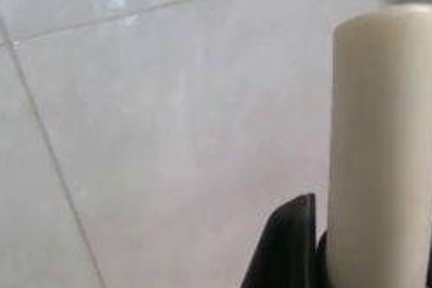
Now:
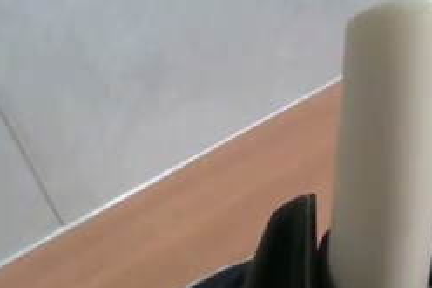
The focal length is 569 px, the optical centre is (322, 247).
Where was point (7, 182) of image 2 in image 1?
out of view
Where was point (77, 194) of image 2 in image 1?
out of view
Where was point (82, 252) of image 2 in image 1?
out of view
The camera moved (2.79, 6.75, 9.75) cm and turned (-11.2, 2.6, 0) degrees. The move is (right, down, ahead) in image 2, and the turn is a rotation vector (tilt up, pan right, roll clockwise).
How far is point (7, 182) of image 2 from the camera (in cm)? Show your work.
Same point in image 1: out of view, so can't triangulate
Estimated depth ≈ 52.2 cm
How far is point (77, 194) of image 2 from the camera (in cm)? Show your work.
Same point in image 1: out of view, so can't triangulate
Estimated depth ≈ 57.5 cm
